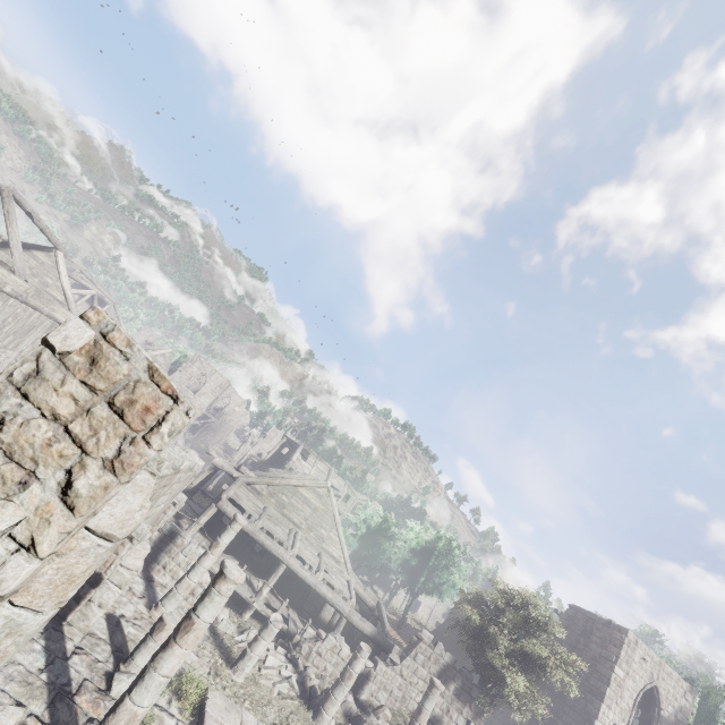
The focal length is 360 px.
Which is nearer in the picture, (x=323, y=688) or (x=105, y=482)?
(x=105, y=482)

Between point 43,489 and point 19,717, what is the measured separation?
7505mm

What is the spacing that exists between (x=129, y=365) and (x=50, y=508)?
1.22 m

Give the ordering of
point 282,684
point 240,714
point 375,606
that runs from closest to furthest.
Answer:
point 240,714
point 282,684
point 375,606

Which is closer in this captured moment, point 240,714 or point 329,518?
point 240,714

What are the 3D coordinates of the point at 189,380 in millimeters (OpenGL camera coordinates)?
(-22801, -2317, -47844)

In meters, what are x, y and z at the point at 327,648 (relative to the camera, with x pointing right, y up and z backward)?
(-1.50, -12.44, -15.77)

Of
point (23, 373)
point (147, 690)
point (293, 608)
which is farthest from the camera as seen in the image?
point (293, 608)

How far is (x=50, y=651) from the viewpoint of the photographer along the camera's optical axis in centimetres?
825

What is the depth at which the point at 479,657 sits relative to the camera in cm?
1770

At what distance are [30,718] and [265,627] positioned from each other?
779cm

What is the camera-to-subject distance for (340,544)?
21266 mm

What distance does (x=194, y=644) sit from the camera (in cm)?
688

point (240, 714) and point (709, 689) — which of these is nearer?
point (240, 714)

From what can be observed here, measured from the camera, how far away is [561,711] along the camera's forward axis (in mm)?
21203

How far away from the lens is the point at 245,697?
1198cm

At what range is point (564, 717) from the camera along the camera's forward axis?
20875 millimetres

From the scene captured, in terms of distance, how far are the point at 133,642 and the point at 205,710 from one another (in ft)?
9.40

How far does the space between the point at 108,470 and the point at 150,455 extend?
0.31 metres

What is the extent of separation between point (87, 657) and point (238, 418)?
65373 millimetres

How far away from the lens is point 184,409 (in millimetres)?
3225

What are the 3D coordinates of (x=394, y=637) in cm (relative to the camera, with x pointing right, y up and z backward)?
(230, -1957, -2583)

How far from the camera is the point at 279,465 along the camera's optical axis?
46.9 meters
